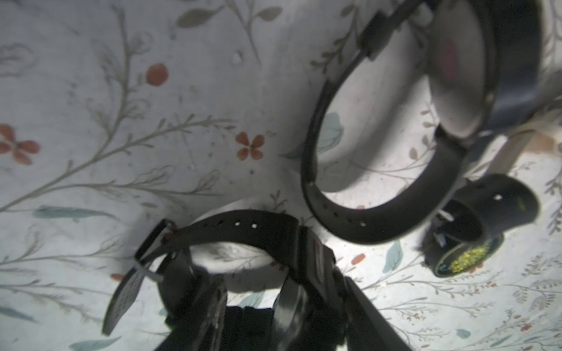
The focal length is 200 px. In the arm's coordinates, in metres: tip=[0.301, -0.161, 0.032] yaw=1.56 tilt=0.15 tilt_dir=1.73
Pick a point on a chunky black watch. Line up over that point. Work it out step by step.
Chunky black watch: at (484, 40)
Where the gripper would land: (276, 260)
Gap right in the image ≈ 0.042 m
Gap up in the image ≈ 0.093 m
Image right, in the arm's axes = (cos(yaw), sin(yaw)) = (cos(1.56), sin(1.56)) = (0.011, 1.000)
Image up, in the arm's axes = (-sin(yaw), cos(yaw)) = (-1.000, 0.011)
Move = gap right × image right + gap up × image up = 0.042 × (0.011, 1.000) + 0.093 × (-1.000, 0.011) = (-0.093, 0.043) m
Goal = tip + move = (0.301, -0.161) + (-0.093, 0.043) = (0.208, -0.118) m
Distance to move = √((-0.093)² + 0.043²) = 0.102 m
Lined up to begin with (within 0.02 m)? 0.102 ≥ 0.02, so no
